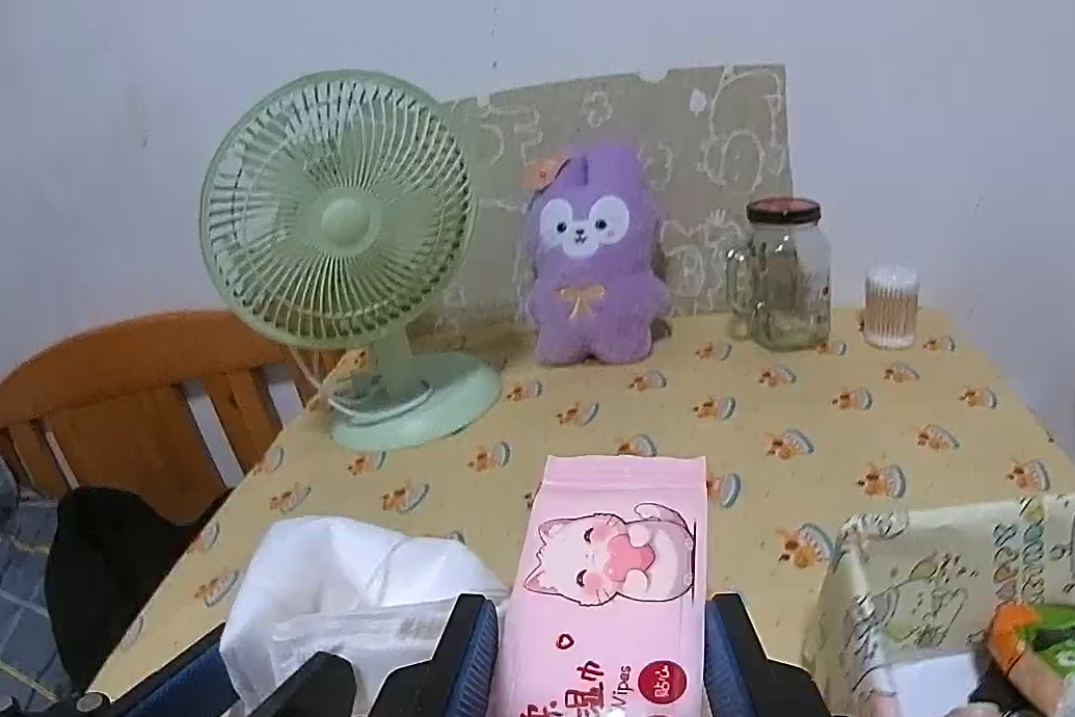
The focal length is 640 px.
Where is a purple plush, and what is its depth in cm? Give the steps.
Pixel: (599, 296)
Endpoints: (533, 262), (653, 249)
Span in the image = sqrt((653 - 533)^2 + (262 - 249)^2) = 121 px
Physical span: about 11.9 cm
Distance = focal length * physical span / span in the image = 640 * 11.9 / 121 = 62.9 cm
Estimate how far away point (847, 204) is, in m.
0.631
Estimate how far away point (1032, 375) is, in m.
0.709
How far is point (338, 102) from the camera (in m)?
0.375
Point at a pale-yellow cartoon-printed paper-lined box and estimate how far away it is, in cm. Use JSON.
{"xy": [911, 587], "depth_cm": 24.3}
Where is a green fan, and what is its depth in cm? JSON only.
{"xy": [340, 203], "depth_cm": 39.6}
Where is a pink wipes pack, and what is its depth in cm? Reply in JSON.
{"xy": [605, 615], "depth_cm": 12.0}
